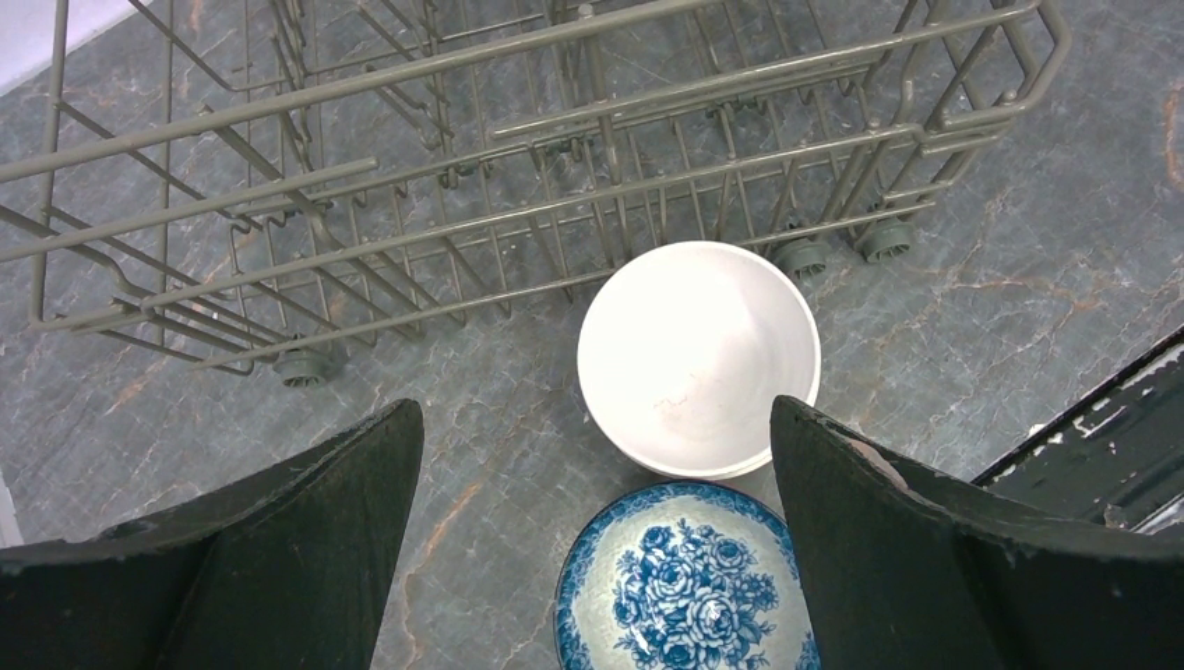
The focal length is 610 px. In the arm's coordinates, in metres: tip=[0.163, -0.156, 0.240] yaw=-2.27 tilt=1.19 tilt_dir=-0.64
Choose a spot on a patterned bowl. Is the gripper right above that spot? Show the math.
Patterned bowl: at (680, 599)
Where the gripper would land: (638, 462)
Error right in the picture ≈ 0.015 m
Error up in the picture ≈ -0.063 m
Picture right, in the arm's axes = (cos(yaw), sin(yaw)) = (cos(-2.27), sin(-2.27)) = (-0.644, -0.765)
Picture up, in the arm's axes = (-sin(yaw), cos(yaw)) = (0.765, -0.644)
Move = error right · picture right + error up · picture up = 0.015 · (-0.644, -0.765) + (-0.063) · (0.765, -0.644) = (-0.058, 0.029) m
Target = tip + move = (0.163, -0.156) + (-0.058, 0.029) = (0.105, -0.127) m
Length of the move = √((-0.058)² + 0.029²) = 0.065 m
Lined up (within 0.02 m)? 0.065 ≥ 0.02, so no
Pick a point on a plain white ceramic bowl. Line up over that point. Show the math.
Plain white ceramic bowl: at (701, 348)
Where the gripper would land: (638, 462)
Error right in the picture ≈ 0.032 m
Error up in the picture ≈ 0.063 m
Picture right, in the arm's axes = (cos(yaw), sin(yaw)) = (cos(-2.27), sin(-2.27)) = (-0.644, -0.765)
Picture up, in the arm's axes = (-sin(yaw), cos(yaw)) = (0.765, -0.644)
Move = error right · picture right + error up · picture up = 0.032 · (-0.644, -0.765) + 0.063 · (0.765, -0.644) = (0.028, -0.065) m
Target = tip + move = (0.163, -0.156) + (0.028, -0.065) = (0.191, -0.221) m
Length of the move = √(0.028² + (-0.065)²) = 0.071 m
Lined up to begin with (within 0.02 m)? 0.071 ≥ 0.02, so no
